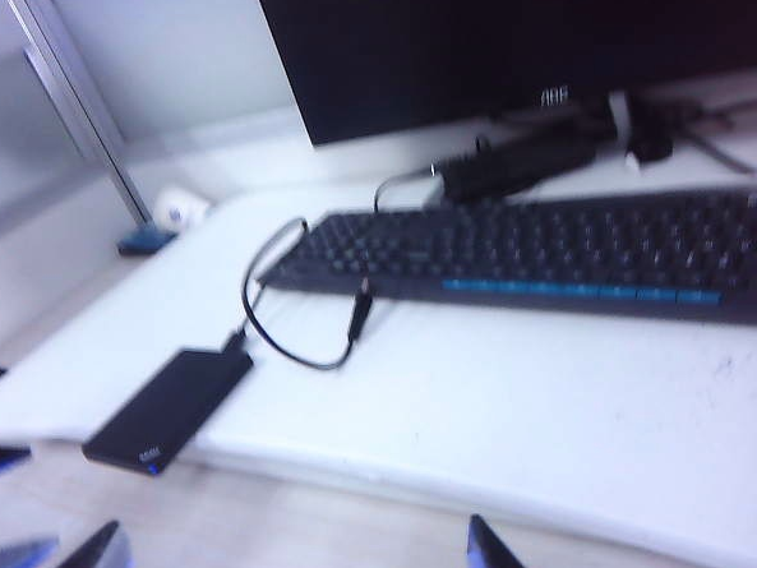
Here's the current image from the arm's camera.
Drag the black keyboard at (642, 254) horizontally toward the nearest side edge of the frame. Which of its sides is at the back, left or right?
left
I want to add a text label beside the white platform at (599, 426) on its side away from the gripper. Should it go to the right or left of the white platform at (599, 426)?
right
